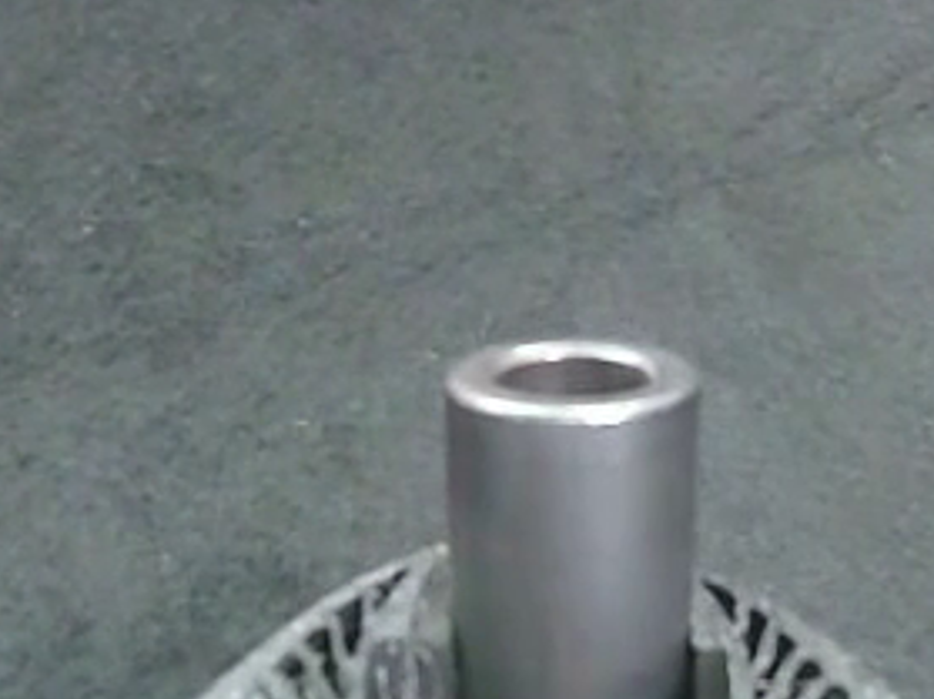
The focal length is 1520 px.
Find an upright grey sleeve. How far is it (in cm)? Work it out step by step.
Location: (570, 576)
Endpoints: (453, 593), (694, 593)
Size in pixels = 694 - 453 = 241 px
Real size ~ 1.8 cm
Depth = focal length * real size / size in pixels = 1520 * 1.8 / 241 = 11.4 cm
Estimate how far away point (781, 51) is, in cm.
23.7
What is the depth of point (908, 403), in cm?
20.4
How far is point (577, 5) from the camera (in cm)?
24.5
